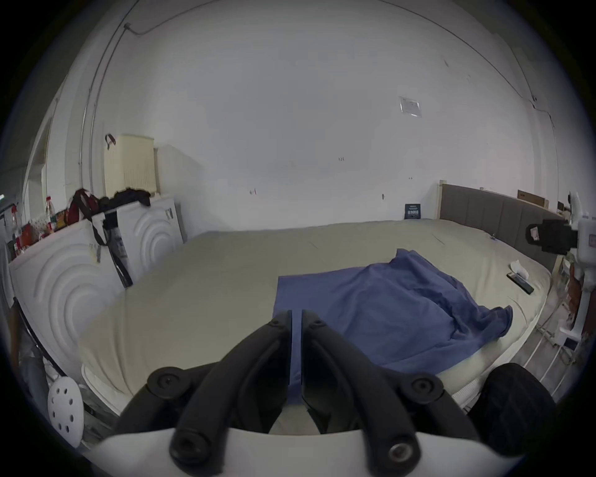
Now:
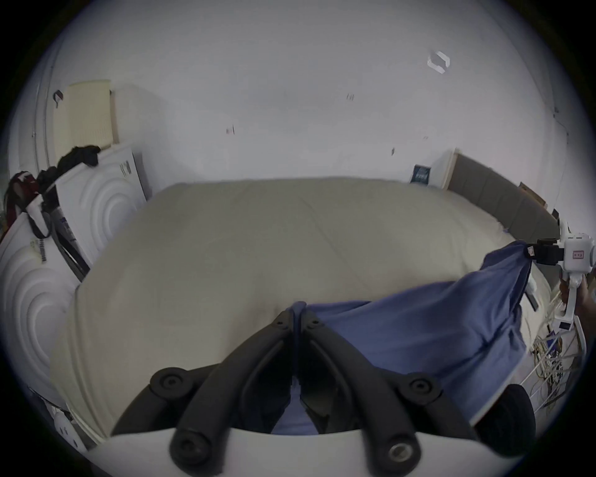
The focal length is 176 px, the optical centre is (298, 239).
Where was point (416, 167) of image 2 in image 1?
[407, 205]
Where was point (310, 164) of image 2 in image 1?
[316, 215]
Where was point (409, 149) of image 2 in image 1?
[396, 191]
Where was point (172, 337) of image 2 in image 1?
[214, 313]
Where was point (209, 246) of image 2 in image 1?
[242, 268]
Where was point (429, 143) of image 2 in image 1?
[414, 182]
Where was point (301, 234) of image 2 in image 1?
[306, 260]
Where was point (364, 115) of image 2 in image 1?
[354, 171]
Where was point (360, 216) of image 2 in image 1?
[351, 247]
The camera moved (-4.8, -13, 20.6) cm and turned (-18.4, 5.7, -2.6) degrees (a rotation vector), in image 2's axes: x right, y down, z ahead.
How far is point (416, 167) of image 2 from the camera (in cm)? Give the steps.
Match in image 1: (407, 205)
Lens distortion: too large to triangulate
Depth ~ 101.2 cm
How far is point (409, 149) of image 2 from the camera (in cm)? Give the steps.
Match in image 1: (396, 191)
Lens distortion: too large to triangulate
Depth ~ 93.3 cm
